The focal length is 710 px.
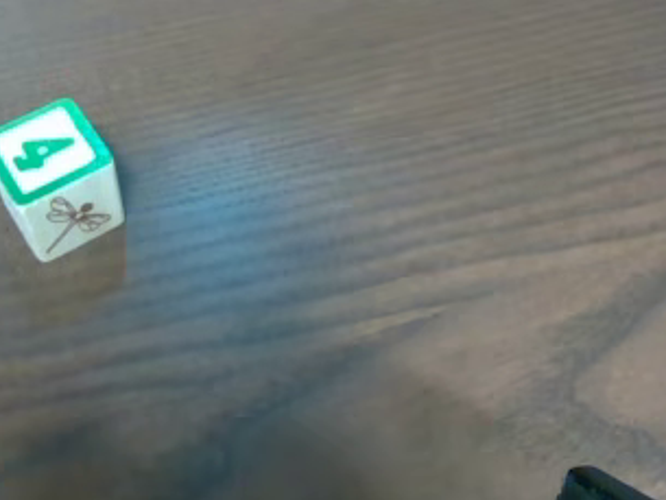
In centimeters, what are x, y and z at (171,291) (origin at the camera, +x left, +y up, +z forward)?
(4.8, -1.2, 20.4)

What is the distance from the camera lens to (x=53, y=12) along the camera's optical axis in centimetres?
25.6

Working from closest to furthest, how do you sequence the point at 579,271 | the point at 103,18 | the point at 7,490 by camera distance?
1. the point at 7,490
2. the point at 579,271
3. the point at 103,18

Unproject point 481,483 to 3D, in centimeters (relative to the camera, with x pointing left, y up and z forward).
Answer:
(-3.7, -6.0, 18.9)

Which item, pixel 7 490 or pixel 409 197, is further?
pixel 409 197

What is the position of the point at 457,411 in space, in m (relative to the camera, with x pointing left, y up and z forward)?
(-0.032, -0.043, 0.198)

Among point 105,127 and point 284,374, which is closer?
point 284,374

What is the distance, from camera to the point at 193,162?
0.229 metres

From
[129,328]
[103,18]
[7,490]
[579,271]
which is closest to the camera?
[7,490]

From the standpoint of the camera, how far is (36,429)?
17.8cm

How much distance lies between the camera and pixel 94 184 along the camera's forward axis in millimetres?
190

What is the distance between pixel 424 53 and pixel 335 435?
0.146m

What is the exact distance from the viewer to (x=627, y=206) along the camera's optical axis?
242mm

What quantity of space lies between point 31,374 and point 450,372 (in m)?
0.116

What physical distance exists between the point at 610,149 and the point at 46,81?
194mm

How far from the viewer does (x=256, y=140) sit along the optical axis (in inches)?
9.29

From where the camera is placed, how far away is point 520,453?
0.195m

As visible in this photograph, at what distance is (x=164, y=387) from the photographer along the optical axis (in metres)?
0.189

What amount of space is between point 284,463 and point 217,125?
11.4 cm

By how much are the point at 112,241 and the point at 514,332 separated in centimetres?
12.1

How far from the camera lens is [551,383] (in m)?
0.206

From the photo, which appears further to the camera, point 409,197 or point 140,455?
point 409,197

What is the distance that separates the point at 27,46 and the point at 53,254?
92 millimetres
